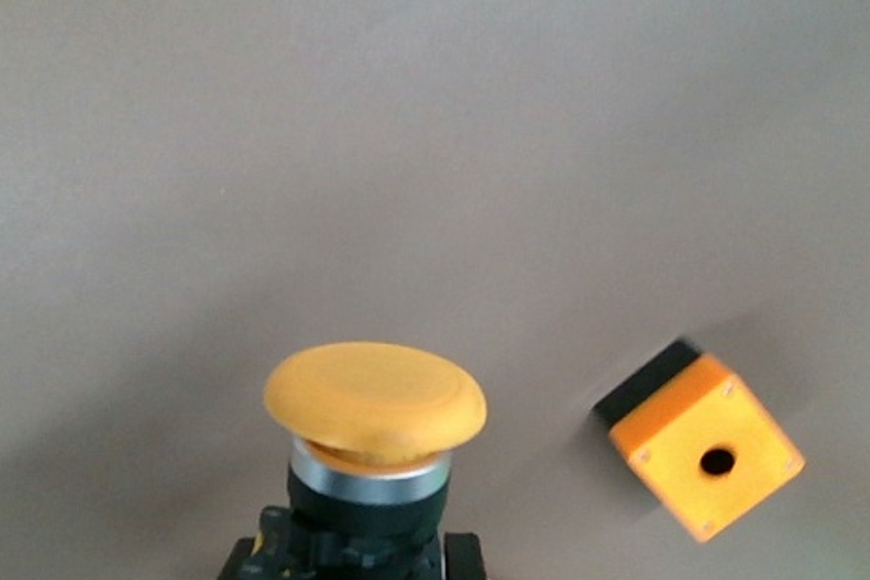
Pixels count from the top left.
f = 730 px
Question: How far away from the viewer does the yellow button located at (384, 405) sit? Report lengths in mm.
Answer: 120

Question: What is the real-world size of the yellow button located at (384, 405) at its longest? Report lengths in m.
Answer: 0.038

